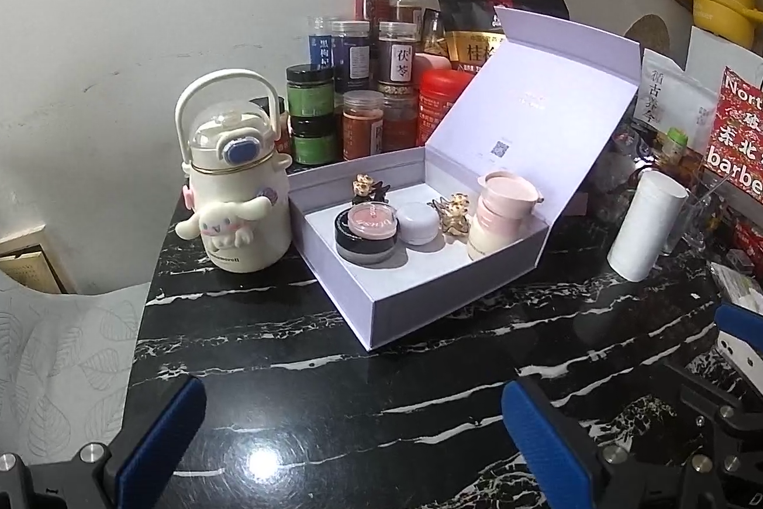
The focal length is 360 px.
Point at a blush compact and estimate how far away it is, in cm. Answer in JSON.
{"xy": [365, 229], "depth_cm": 35.4}
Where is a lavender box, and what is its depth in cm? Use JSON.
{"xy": [540, 112], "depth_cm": 36.8}
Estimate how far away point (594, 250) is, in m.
0.406
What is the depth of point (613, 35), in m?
0.259
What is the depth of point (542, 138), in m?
0.361
